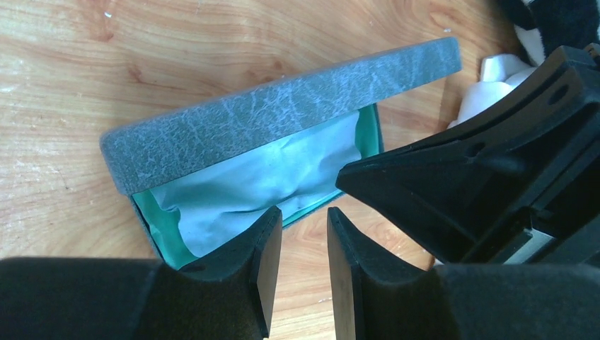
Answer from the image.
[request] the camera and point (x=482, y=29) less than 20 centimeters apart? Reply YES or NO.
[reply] NO
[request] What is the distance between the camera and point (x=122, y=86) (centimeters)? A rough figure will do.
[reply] approx. 14 centimeters
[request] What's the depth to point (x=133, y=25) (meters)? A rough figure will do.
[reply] approx. 0.14 meters
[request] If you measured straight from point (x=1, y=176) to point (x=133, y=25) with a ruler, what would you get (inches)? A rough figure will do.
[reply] approx. 3 inches
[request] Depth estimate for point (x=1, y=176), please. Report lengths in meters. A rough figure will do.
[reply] approx. 0.12 meters
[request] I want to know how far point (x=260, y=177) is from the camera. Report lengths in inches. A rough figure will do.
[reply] approx. 7 inches
